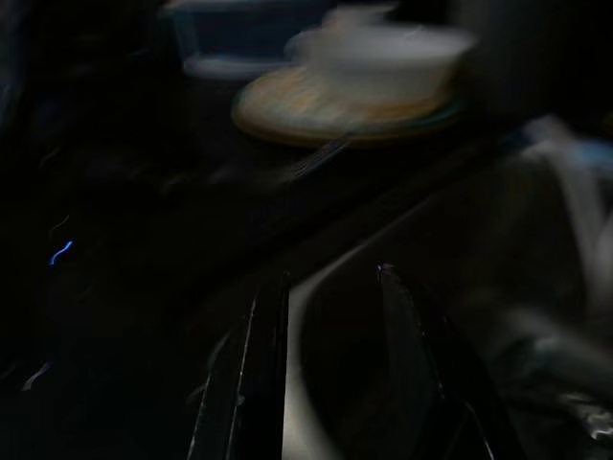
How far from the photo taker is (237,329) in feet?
0.26

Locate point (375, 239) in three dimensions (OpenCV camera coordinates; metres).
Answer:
(0.049, 0.013, 0.268)

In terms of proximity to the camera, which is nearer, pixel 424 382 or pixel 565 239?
pixel 424 382

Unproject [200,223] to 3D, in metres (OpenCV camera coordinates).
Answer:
(-0.062, 0.002, 0.227)

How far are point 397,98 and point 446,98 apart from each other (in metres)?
0.05

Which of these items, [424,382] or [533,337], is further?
[533,337]

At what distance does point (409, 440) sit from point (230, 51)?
55.8 centimetres

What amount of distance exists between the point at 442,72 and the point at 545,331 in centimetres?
29.2

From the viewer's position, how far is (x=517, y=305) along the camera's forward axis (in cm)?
41.5

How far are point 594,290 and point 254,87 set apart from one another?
38.7cm

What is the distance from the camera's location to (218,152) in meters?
0.31

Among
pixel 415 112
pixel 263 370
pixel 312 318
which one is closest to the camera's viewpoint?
pixel 263 370

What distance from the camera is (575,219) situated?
351 mm

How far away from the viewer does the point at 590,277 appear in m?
0.36

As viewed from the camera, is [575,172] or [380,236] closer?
[380,236]

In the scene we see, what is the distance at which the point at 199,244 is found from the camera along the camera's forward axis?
21.1 centimetres

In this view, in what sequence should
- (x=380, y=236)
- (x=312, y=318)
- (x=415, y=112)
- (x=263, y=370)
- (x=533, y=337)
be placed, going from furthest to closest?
(x=533, y=337) → (x=415, y=112) → (x=380, y=236) → (x=312, y=318) → (x=263, y=370)

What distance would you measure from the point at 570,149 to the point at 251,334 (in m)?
0.40

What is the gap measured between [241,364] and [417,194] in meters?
0.26

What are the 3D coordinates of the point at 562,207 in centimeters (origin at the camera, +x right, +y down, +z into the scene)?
(23.9, -1.1, 35.7)

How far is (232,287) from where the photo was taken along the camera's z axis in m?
0.19

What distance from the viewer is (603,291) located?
35.6cm

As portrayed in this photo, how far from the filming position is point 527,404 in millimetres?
356
